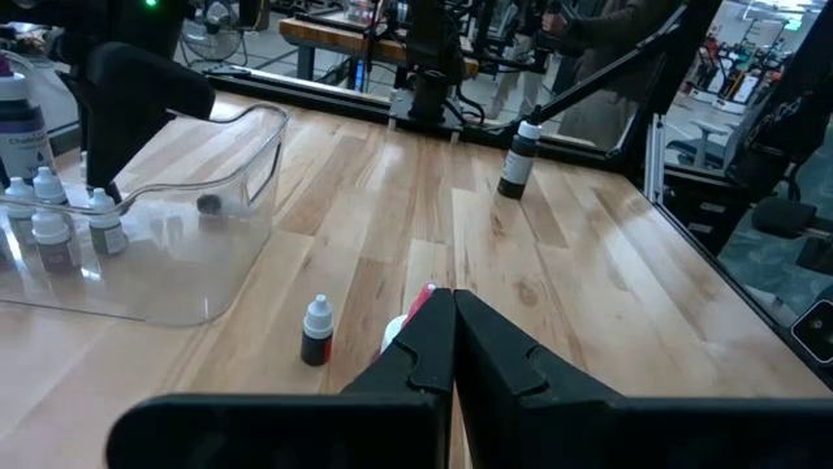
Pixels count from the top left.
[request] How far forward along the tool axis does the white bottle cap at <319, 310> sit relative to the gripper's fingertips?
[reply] Estimated 127 mm.
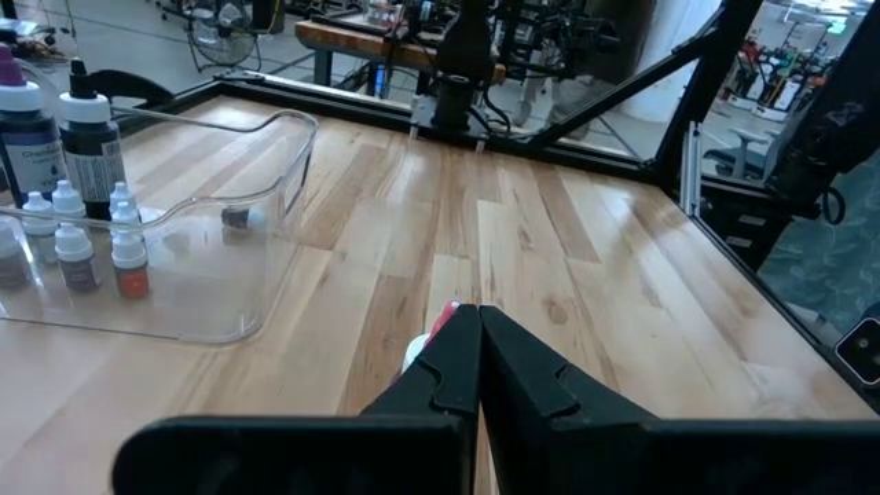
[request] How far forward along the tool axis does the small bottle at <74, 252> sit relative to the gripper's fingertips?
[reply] Estimated 152 mm.
